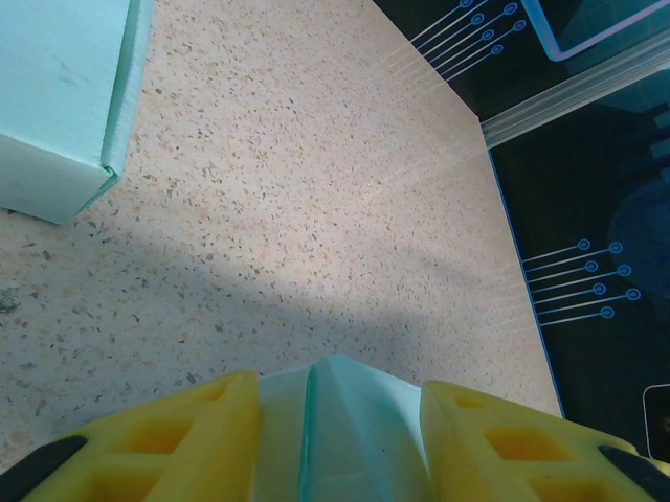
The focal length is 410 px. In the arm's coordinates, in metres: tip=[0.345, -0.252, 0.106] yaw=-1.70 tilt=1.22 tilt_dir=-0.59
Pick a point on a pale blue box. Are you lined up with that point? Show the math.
Pale blue box: pixel (73, 54)
Going straight down, the gripper lands at: (310, 404)
Gap right in the picture ≈ -0.069 m
Gap up in the picture ≈ 0.104 m
Picture right, in the arm's axes = (cos(yaw), sin(yaw)) = (cos(-1.70), sin(-1.70)) = (-0.129, -0.992)
Picture up, in the arm's axes = (-sin(yaw), cos(yaw)) = (0.992, -0.129)
Move = gap right × picture right + gap up × picture up = -0.069 × (-0.129, -0.992) + 0.104 × (0.992, -0.129) = (0.112, 0.055) m
New position = tip + move = (0.345, -0.252) + (0.112, 0.055) = (0.457, -0.197) m
Distance to move = √(0.112² + 0.055²) = 0.125 m
Lined up (within 0.02 m)? 0.125 ≥ 0.02, so no
